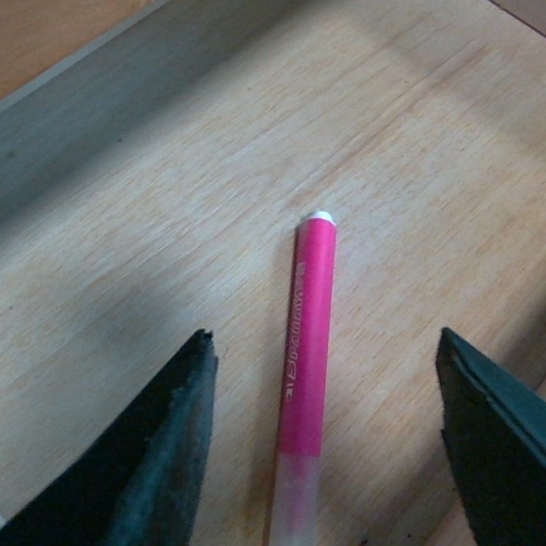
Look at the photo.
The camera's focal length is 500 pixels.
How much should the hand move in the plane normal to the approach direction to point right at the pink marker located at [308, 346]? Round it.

1 cm right, 6 cm down

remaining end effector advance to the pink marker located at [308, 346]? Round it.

7 cm

